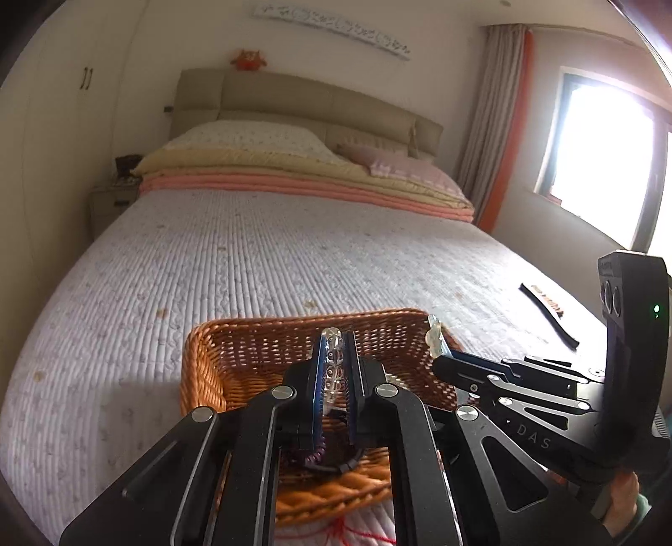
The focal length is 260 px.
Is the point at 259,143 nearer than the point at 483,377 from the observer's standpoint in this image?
No

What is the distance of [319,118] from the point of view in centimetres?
136.4

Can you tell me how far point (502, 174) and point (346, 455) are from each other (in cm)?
219.3

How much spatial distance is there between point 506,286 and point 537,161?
1.555 m

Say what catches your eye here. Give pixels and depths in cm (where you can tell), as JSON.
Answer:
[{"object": "clear bead bracelet", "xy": [333, 361]}, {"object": "wicker basket", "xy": [235, 349], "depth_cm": 23.6}, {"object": "quilted bed", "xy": [252, 261], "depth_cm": 46.9}]

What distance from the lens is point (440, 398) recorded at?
0.838 feet

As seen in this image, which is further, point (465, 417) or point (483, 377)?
point (483, 377)

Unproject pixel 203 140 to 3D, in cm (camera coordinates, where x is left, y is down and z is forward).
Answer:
(50.9, -53.0, 79.5)

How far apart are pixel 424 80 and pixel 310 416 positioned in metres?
2.264

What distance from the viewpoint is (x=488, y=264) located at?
0.816 meters

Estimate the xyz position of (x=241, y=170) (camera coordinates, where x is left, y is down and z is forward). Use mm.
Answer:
(360, -409, 875)

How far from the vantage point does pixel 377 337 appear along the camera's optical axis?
30.1 centimetres

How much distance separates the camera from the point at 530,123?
134.6cm

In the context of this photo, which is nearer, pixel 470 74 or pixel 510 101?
pixel 510 101

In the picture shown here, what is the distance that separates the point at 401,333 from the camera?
316mm

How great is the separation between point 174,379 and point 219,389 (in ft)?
0.197

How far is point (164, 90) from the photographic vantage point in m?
1.025

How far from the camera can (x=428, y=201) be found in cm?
125.5
